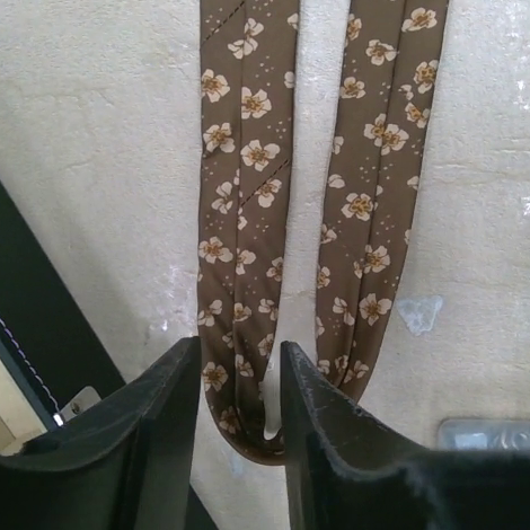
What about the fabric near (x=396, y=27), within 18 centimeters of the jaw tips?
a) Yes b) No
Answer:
a) Yes
